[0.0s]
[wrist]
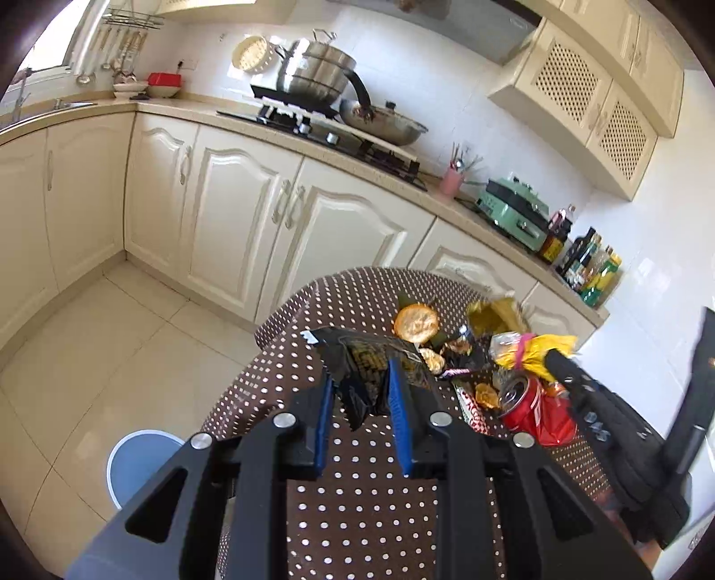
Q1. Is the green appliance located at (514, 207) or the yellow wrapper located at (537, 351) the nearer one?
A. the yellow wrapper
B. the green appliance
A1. A.

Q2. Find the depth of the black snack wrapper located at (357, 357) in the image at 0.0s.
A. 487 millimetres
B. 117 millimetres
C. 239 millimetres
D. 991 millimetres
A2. B.

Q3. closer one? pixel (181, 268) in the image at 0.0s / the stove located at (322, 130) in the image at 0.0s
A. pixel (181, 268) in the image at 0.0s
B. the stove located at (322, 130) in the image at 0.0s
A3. B.

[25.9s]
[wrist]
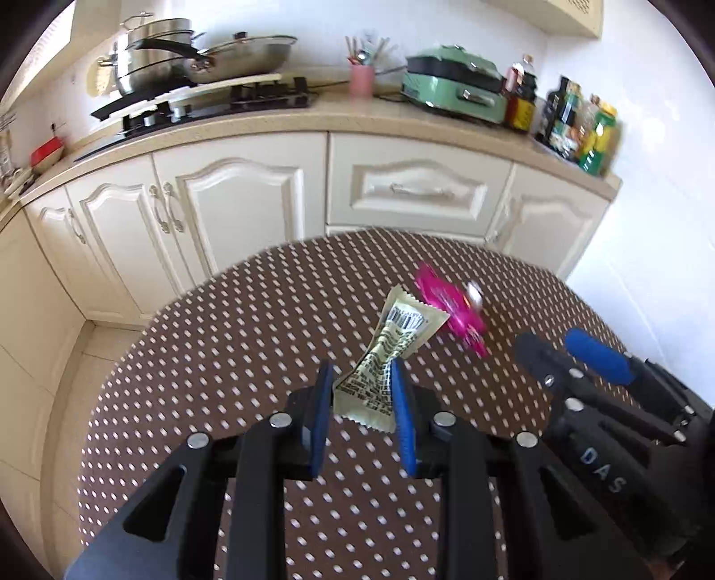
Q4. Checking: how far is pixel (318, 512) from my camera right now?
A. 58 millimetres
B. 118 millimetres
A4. B.

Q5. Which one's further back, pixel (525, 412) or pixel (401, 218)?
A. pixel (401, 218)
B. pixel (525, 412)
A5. A.

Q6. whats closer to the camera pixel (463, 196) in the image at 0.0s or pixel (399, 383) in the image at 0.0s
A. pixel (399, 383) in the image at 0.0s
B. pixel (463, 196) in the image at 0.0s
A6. A.

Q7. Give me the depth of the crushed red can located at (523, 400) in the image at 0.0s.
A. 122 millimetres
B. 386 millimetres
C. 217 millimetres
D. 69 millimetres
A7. C.

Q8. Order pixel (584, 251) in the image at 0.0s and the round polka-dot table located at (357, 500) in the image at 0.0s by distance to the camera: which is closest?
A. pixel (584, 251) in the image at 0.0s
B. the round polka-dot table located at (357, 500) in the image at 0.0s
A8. B.

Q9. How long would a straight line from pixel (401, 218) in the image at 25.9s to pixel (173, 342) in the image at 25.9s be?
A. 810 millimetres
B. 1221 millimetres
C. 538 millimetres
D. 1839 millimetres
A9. C.

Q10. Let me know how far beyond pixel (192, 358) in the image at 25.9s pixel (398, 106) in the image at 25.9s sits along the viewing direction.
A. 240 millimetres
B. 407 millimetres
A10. B.

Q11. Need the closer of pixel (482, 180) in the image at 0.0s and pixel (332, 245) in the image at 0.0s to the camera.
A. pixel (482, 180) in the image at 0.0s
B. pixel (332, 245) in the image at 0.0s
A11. B.

